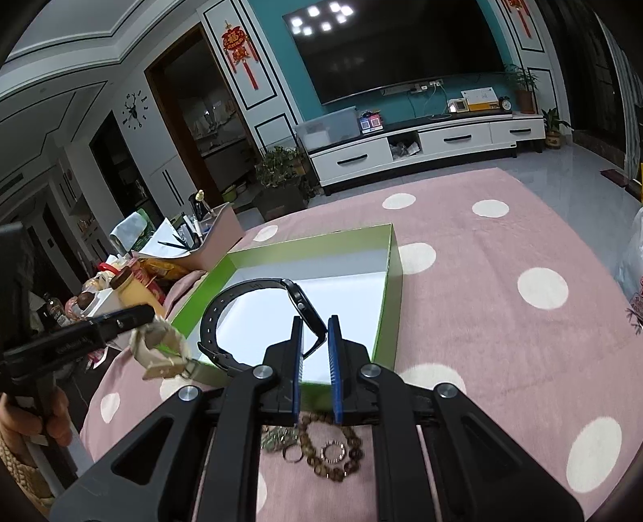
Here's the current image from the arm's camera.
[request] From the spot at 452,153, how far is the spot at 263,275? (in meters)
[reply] 1.773 meters
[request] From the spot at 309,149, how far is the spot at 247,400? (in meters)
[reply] 1.925 meters
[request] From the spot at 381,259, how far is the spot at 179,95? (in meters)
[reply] 4.499 meters
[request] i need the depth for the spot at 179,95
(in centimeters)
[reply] About 293.4 centimeters from the camera.
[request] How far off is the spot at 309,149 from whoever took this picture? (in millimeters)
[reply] I'd estimate 1768 millimeters.
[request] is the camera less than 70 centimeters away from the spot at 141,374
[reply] yes
